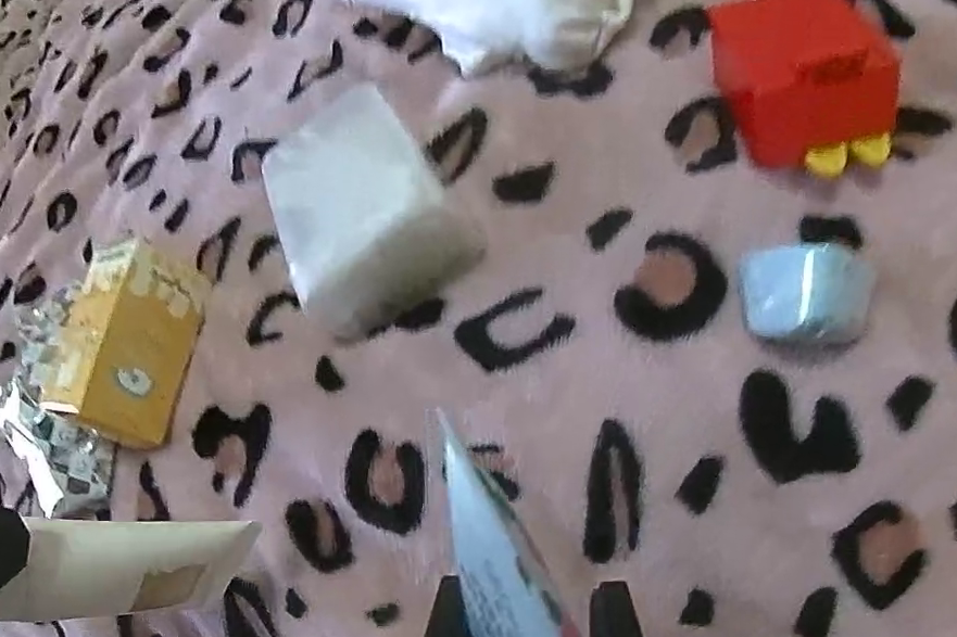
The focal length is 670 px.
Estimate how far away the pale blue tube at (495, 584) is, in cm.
10.5
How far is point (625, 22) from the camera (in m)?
0.222
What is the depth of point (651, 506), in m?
0.197
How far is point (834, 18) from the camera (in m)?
0.171
